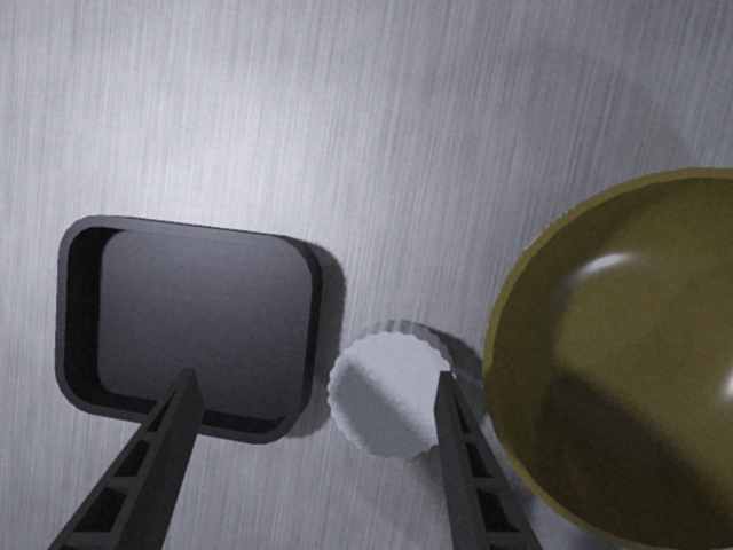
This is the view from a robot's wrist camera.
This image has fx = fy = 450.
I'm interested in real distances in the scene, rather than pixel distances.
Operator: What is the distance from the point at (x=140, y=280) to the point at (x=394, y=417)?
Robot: 5.2 inches.
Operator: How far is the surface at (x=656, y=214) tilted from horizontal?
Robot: 54 deg.
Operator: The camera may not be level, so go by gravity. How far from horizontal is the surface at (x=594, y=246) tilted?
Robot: 40 deg.
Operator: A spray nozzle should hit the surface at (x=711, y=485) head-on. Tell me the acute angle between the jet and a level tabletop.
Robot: 31 deg.
